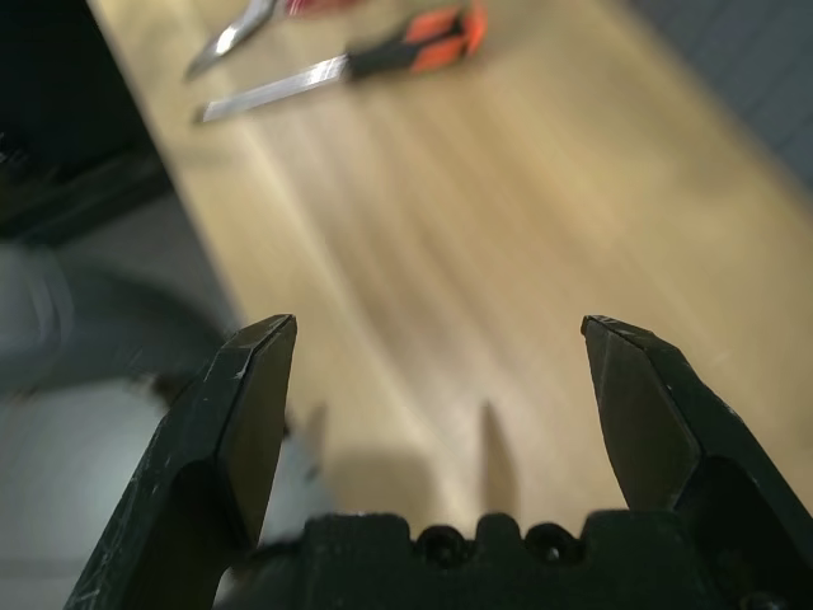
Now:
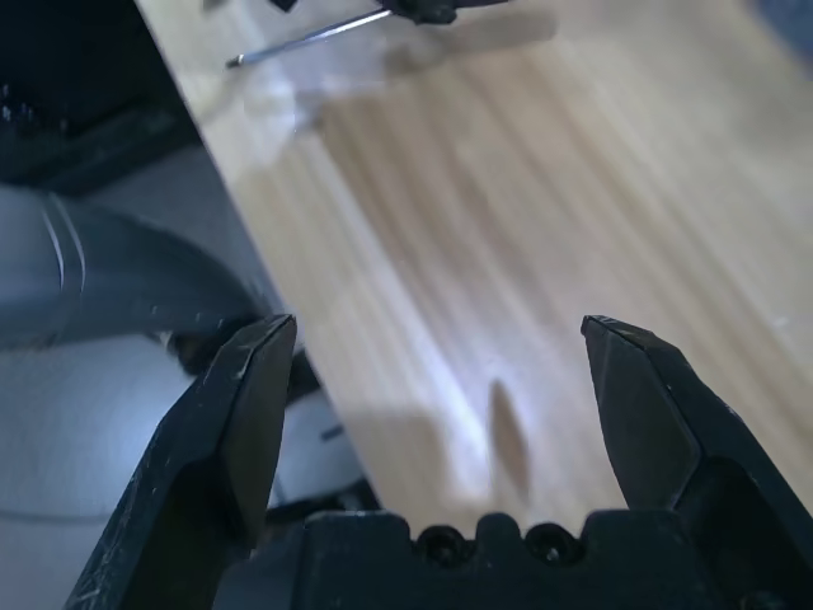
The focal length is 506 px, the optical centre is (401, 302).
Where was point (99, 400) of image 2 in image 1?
[80, 446]
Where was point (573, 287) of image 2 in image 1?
[533, 328]
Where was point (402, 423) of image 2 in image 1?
[373, 462]
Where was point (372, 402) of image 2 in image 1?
[345, 442]
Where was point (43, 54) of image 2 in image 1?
[34, 106]
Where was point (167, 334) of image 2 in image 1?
[149, 378]
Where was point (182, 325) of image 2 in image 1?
[163, 369]
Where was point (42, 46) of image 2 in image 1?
[33, 99]
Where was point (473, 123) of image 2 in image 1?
[438, 177]
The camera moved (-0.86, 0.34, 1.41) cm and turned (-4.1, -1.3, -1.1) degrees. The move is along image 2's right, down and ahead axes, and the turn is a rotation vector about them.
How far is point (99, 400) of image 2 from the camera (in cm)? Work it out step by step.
In image 1: (80, 446)
Lens distortion: small
Corrected for the turn = (80, 446) rotated by (4.1, 1.3, 1.1) degrees = (99, 400)
Disparity in x = 99 - 99 = 0 px, too small to triangulate
Depth: about 85.4 cm
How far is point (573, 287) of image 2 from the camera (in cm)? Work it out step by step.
In image 1: (533, 328)
Lens distortion: small
Corrected for the turn = (533, 328) rotated by (4.1, 1.3, 1.1) degrees = (545, 294)
Disparity in x = 545 - 573 = -28 px
Pixels from centre = 545 - 401 = 144 px
Depth = (focal length * move right - pixels from centre * move ahead) / disparity = (506 * (-0.86) - 144 * 1.41) / (-28) = (-435.16 - 203.04) / (-28) = -638.2 / (-28) = 22.8 cm
